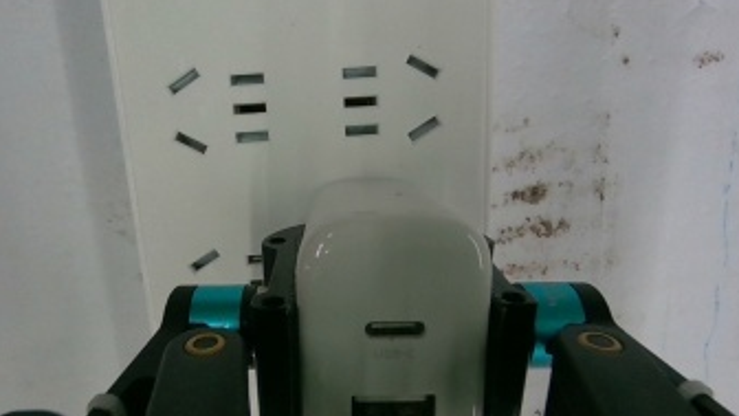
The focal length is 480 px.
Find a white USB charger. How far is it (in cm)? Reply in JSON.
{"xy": [392, 346], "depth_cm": 7.7}
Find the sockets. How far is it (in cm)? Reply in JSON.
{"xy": [298, 106], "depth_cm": 10.8}
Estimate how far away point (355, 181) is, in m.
0.11
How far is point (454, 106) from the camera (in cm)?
10.9
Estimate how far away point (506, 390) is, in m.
0.08
